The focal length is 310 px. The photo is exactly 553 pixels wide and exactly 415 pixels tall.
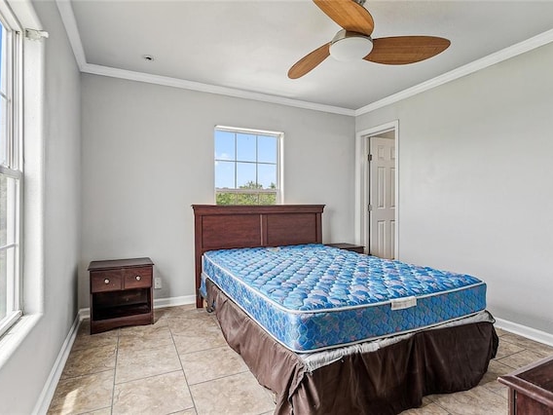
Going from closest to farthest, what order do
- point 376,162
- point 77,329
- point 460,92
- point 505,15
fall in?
point 505,15 < point 77,329 < point 460,92 < point 376,162

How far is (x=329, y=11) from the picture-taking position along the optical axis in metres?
1.79

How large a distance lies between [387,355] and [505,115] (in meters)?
2.67

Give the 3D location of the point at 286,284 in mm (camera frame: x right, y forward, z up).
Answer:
(67, 2116, -520)

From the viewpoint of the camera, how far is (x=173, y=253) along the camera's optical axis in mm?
3619

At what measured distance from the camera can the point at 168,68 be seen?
3326 mm

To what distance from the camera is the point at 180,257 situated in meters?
3.65

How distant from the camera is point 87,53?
299 cm

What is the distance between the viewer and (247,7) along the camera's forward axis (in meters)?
2.32

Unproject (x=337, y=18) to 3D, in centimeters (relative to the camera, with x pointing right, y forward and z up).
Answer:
(36, 189, 112)

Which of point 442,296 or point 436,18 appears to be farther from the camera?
point 436,18

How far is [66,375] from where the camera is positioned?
2120mm

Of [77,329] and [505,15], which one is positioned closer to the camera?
[505,15]

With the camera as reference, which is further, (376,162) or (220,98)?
(376,162)

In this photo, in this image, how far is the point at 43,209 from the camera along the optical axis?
1753 mm

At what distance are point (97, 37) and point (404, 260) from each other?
4.13m

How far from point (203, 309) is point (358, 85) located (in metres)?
3.21

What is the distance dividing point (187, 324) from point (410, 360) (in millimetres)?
2065

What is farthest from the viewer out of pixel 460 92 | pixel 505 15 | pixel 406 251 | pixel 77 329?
pixel 406 251

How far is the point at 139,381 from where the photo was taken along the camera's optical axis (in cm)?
208

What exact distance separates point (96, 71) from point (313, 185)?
295cm

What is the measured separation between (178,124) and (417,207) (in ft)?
10.1

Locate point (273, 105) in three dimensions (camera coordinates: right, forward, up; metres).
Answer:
(-0.05, 4.26, 1.37)
